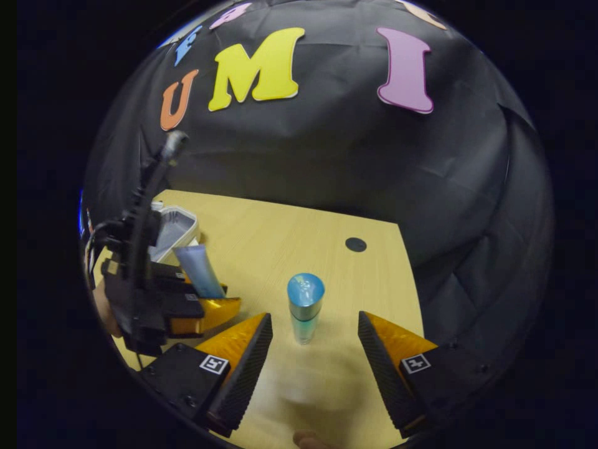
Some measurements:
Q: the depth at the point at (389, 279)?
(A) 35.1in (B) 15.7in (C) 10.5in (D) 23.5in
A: (B)
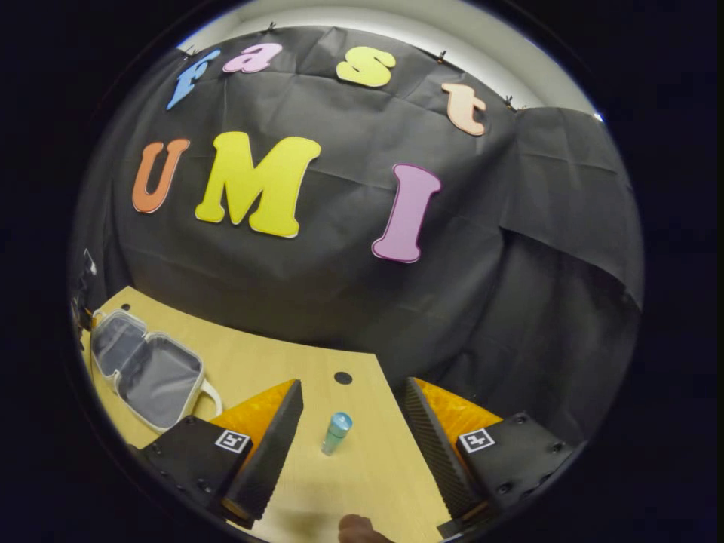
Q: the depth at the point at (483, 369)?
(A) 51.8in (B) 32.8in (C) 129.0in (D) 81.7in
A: (B)
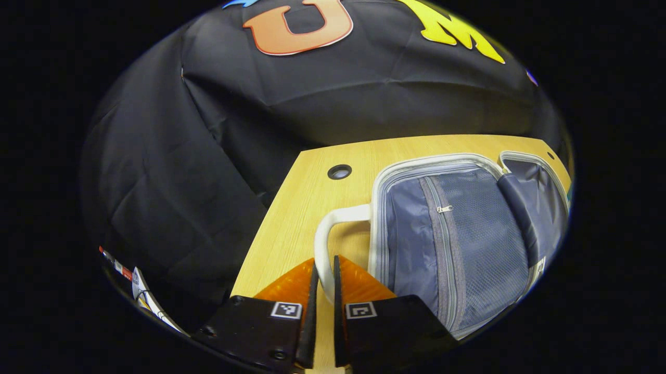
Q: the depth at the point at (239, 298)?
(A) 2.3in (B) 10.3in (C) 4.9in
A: (A)
